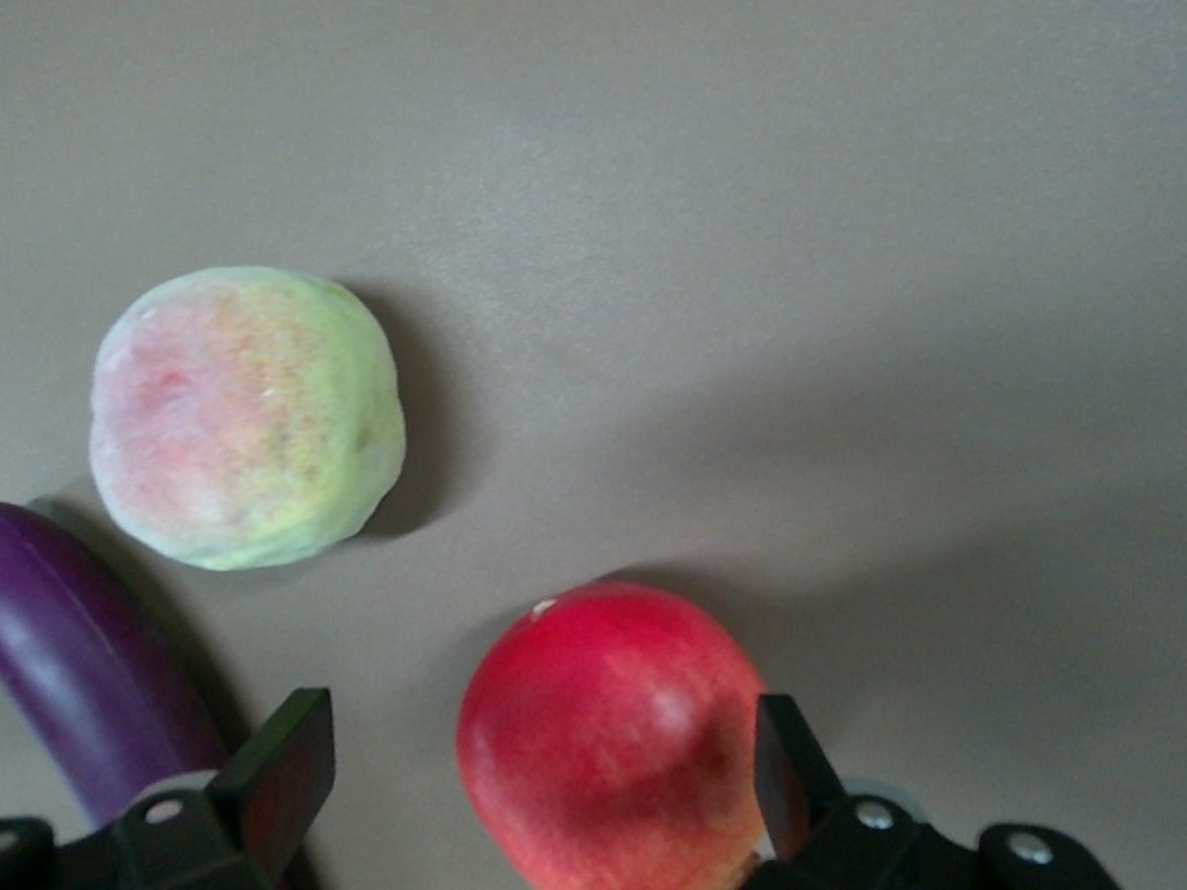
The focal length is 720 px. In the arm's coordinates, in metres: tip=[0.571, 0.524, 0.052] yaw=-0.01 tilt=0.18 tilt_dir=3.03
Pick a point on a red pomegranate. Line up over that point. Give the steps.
Red pomegranate: pixel (611, 740)
Spot straight below the gripper: (550, 709)
Gap right in the image ≈ 0.016 m
Gap up in the image ≈ 0.000 m
Image right, in the arm's axes = (cos(yaw), sin(yaw)) = (cos(-0.01), sin(-0.01)) = (1.000, -0.010)
Image up, in the arm's axes = (-sin(yaw), cos(yaw)) = (0.010, 1.000)
Move = gap right × image right + gap up × image up = 0.016 × (1.000, -0.010) + 0.000 × (0.010, 1.000) = (0.016, 0.000) m
New position = tip + move = (0.571, 0.524) + (0.016, 0.000) = (0.587, 0.524) m
Length of the move = √(0.016² + 0.000²) = 0.016 m
Lined up before moving (within 0.02 m)? 0.016 < 0.02, so yes
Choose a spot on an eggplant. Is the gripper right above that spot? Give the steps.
Eggplant: pixel (84, 677)
Spot straight below the gripper: (550, 709)
Gap right in the image ≈ -0.148 m
Gap up in the image ≈ -0.011 m (measured parallel to the ground, though from here the point appears above the landing spot)
Image right, in the arm's axes = (cos(yaw), sin(yaw)) = (cos(-0.01), sin(-0.01)) = (1.000, -0.010)
Image up, in the arm's axes = (-sin(yaw), cos(yaw)) = (0.010, 1.000)
Move = gap right × image right + gap up × image up = -0.148 × (1.000, -0.010) + (-0.011) × (0.010, 1.000) = (-0.148, -0.010) m
New position = tip + move = (0.571, 0.524) + (-0.148, -0.010) = (0.423, 0.514) m
Length of the move = √((-0.148)² + (-0.010)²) = 0.148 m
Lined up (within 0.02 m)? 0.148 ≥ 0.02, so no
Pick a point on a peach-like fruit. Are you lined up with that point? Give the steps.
Peach-like fruit: pixel (247, 418)
Spot straight below the gripper: (550, 709)
Gap right in the image ≈ -0.066 m
Gap up in the image ≈ 0.067 m
Image right, in the arm's axes = (cos(yaw), sin(yaw)) = (cos(-0.01), sin(-0.01)) = (1.000, -0.010)
Image up, in the arm's axes = (-sin(yaw), cos(yaw)) = (0.010, 1.000)
Move = gap right × image right + gap up × image up = -0.066 × (1.000, -0.010) + 0.067 × (0.010, 1.000) = (-0.065, 0.068) m
New position = tip + move = (0.571, 0.524) + (-0.065, 0.068) = (0.506, 0.592) m
Length of the move = √((-0.065)² + 0.068²) = 0.094 m
Lined up (within 0.02 m)? 0.094 ≥ 0.02, so no
